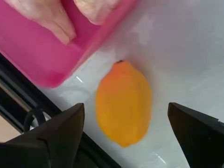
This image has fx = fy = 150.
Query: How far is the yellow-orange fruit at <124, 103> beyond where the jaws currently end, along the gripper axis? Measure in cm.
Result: Approximately 0.7cm.
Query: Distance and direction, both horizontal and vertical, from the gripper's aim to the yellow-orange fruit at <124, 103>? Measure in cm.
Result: 0.1cm to the left, 0.3cm up.
